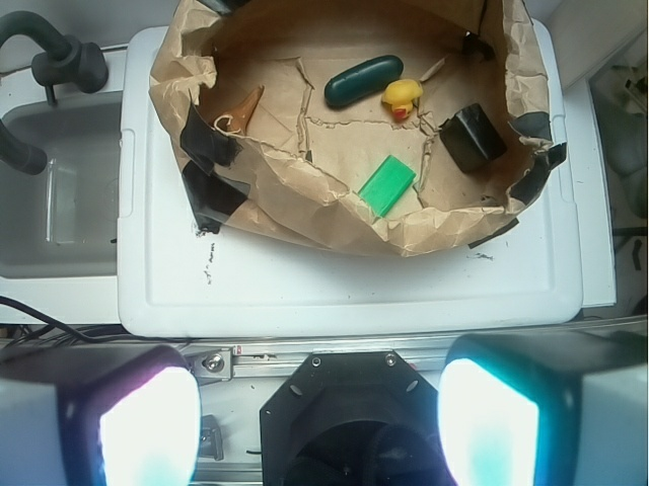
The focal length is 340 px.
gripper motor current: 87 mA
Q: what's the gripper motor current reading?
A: 87 mA
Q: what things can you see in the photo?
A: rubber duck, dark green oblong thing, green block, black block, orange-brown thing, paper bag, sink and faucet
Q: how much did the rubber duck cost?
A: i can't tell its price from a photo.
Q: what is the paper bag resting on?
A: it's sitting on a white plastic lid or board next to a grey sink.
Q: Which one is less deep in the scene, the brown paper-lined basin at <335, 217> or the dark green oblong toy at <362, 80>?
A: The brown paper-lined basin.
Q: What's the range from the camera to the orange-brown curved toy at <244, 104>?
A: 11.7 inches.
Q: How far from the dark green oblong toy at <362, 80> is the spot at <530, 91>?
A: 5.4 inches.
